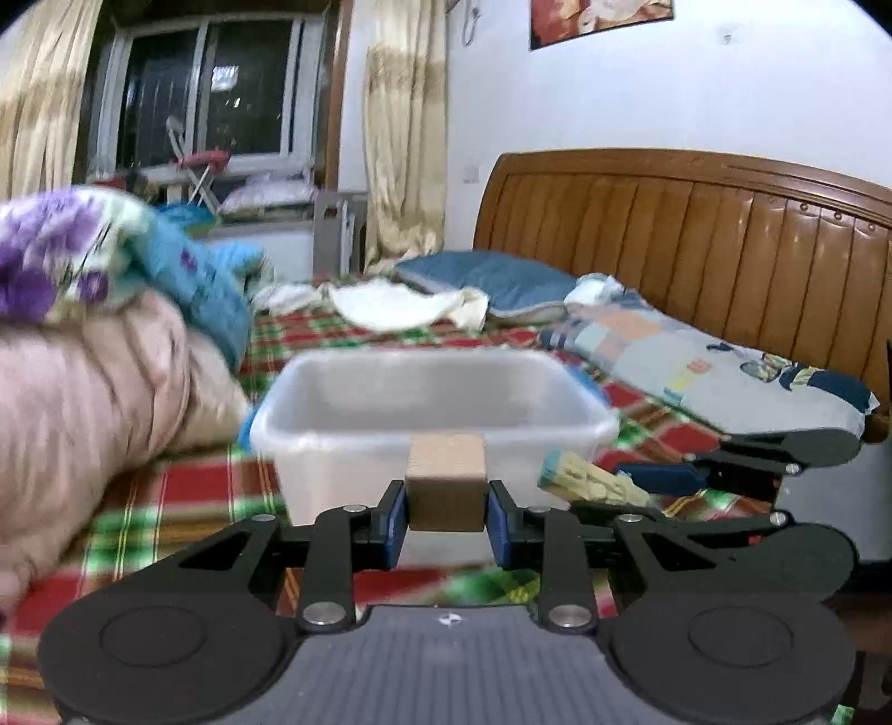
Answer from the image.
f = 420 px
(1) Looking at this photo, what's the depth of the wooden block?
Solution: 5.2 inches
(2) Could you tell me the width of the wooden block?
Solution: 1.0 inches
